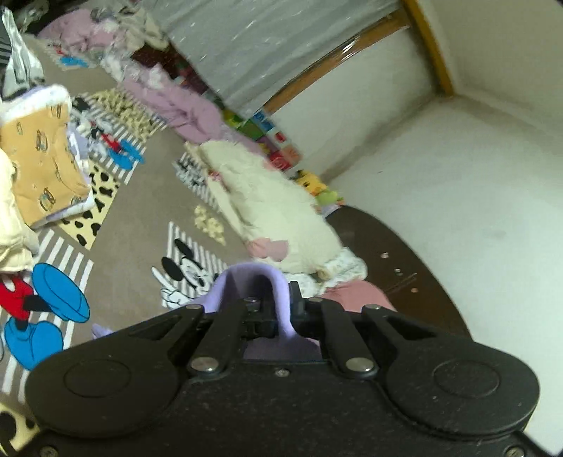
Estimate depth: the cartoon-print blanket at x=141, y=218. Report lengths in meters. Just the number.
0.584

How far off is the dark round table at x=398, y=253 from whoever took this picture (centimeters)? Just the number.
133.4

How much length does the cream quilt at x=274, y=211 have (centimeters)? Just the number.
89.8

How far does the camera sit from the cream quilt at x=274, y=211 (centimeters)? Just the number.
109.2

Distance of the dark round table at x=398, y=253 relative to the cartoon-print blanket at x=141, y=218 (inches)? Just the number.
49.0

